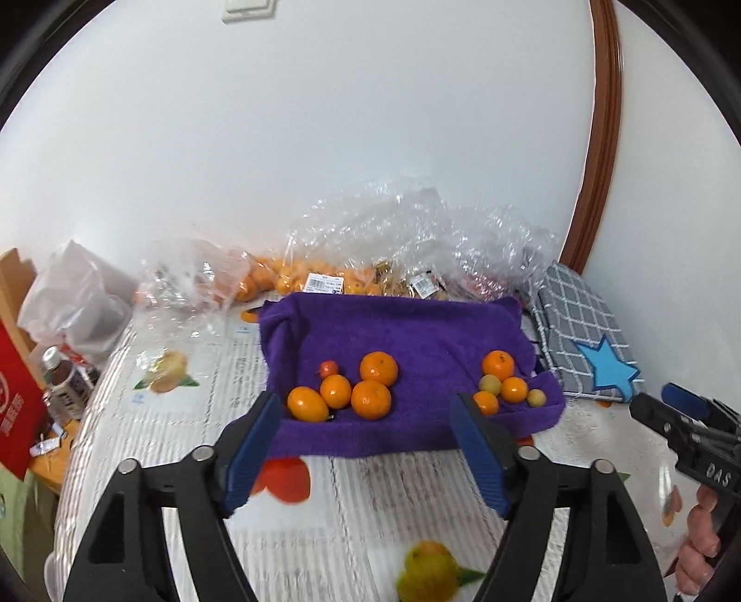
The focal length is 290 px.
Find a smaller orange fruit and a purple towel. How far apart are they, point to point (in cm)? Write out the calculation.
Smaller orange fruit: at (335, 389), depth ≈ 27.3 cm
Purple towel: at (438, 343), depth ≈ 38.3 cm
Difference across the image ≈ 13.4 cm
Depth difference = 38.3 − 27.3 = 11.0 cm
Straight-line distance = √(difference across the image² + depth difference²) = √(13.4² + 11.0²) = 17.3 cm
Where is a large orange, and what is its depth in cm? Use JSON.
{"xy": [498, 362], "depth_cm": 31.9}
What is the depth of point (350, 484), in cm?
22.2
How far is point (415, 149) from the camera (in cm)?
44.3
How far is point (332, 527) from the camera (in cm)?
18.6
